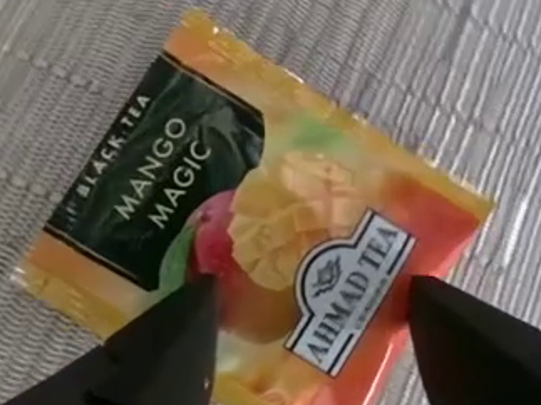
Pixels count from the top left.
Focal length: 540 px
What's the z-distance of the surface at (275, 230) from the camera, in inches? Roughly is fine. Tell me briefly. Close to 4 inches.
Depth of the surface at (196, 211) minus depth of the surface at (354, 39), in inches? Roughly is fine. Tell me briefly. My estimate is -1 inch.
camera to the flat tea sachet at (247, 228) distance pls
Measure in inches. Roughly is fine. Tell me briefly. Around 4 inches.
